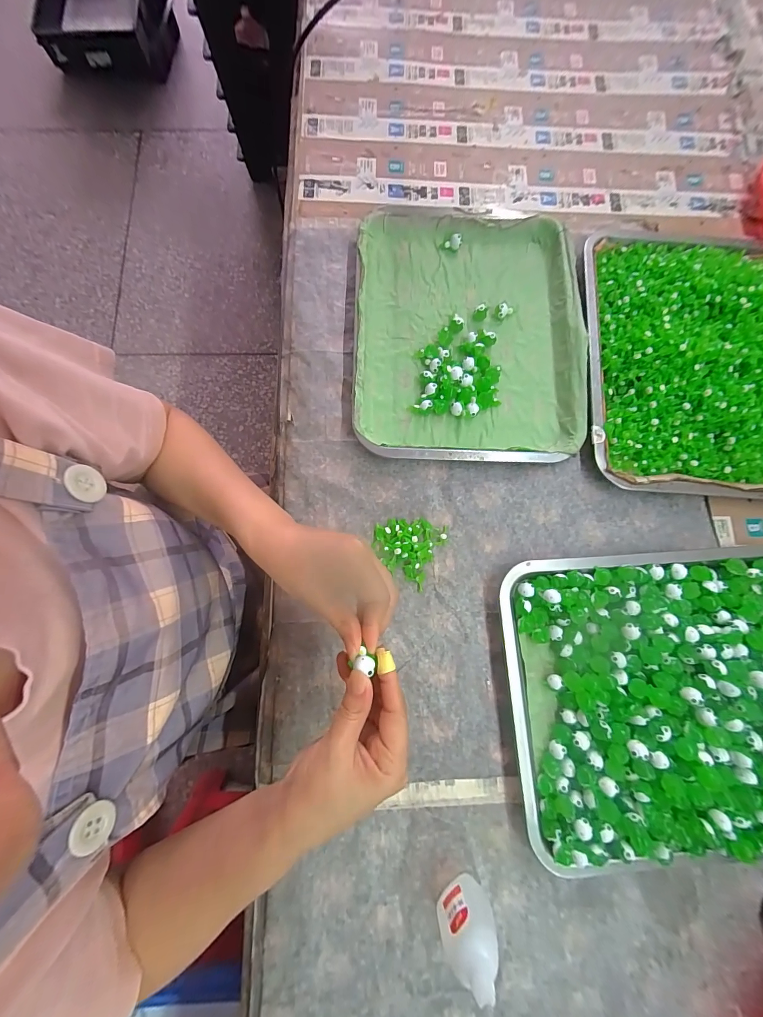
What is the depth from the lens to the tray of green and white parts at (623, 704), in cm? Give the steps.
Opposite edges: (635, 553), (635, 868)
Real size across the line of sight: about 28.2 cm
Size in the image = 868 - 553 = 315 px
Focal length: about 360 px
Distance = focal length * real size / size in the image = 360 * 28.2 / 315 = 32.2 cm
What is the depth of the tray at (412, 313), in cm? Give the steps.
Opposite edges: (465, 214), (465, 459)
Real size across the line of sight: about 27.2 cm
Size in the image = 459 - 214 = 245 px
Distance = focal length * real size / size in the image = 360 * 27.2 / 245 = 40.0 cm
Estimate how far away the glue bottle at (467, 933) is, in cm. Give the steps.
Opposite edges: (458, 875), (483, 1008)
Real size across the line of sight: about 10.3 cm
Size in the image = sqrt((483 - 458)^2 + (1008 - 875)^2) = 135 px
Distance = focal length * real size / size in the image = 360 * 10.3 / 135 = 27.5 cm
